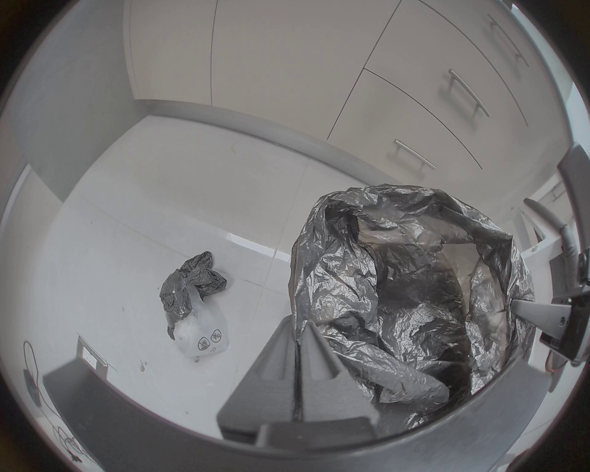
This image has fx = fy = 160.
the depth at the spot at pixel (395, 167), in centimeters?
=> 41.2cm
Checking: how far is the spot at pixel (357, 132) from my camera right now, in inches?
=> 14.4in
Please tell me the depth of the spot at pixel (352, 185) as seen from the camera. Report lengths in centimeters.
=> 53.8cm
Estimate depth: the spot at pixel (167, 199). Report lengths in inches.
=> 13.4in
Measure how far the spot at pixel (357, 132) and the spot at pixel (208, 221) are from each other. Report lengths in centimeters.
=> 44.6cm
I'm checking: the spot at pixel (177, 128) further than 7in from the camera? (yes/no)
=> Yes
